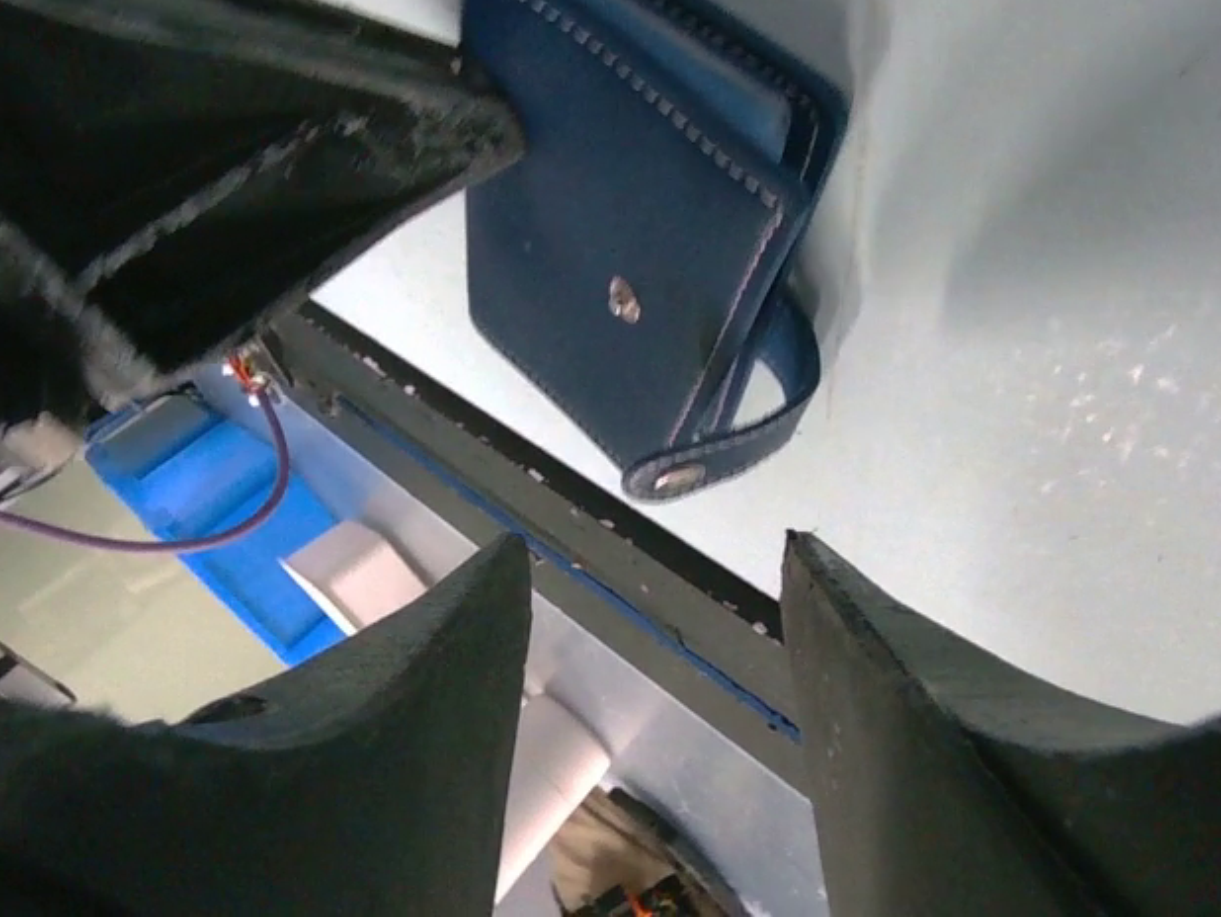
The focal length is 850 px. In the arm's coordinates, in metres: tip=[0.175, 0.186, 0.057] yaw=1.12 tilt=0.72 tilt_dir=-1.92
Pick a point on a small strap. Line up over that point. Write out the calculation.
Small strap: at (690, 467)
Spot straight below the gripper: (732, 467)
Gap right in the image: about -0.005 m
Gap up in the image: about 0.002 m
Image right, in the arm's axes = (cos(yaw), sin(yaw)) = (cos(1.12), sin(1.12)) = (0.436, 0.900)
Image up, in the arm's axes = (-sin(yaw), cos(yaw)) = (-0.900, 0.436)
Move = gap right * image right + gap up * image up = -0.005 * (0.436, 0.900) + 0.002 * (-0.900, 0.436) = (-0.004, -0.004) m
New position = tip + move = (0.175, 0.186) + (-0.004, -0.004) = (0.171, 0.182) m
Length of the move = sqrt((-0.004)^2 + (-0.004)^2) = 0.006 m
Lined up already (within 0.02 m)? 0.006 < 0.02, so yes
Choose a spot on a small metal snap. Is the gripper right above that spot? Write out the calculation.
Small metal snap: at (625, 305)
Spot straight below the gripper: (732, 467)
Gap right in the image: about -0.034 m
Gap up in the image: about 0.013 m
Image right, in the arm's axes = (cos(yaw), sin(yaw)) = (cos(1.12), sin(1.12)) = (0.436, 0.900)
Image up, in the arm's axes = (-sin(yaw), cos(yaw)) = (-0.900, 0.436)
Move = gap right * image right + gap up * image up = -0.034 * (0.436, 0.900) + 0.013 * (-0.900, 0.436) = (-0.027, -0.025) m
New position = tip + move = (0.175, 0.186) + (-0.027, -0.025) = (0.148, 0.161) m
Length of the move = sqrt((-0.027)^2 + (-0.025)^2) = 0.037 m
Lined up (within 0.02 m)? 0.037 >= 0.02, so no
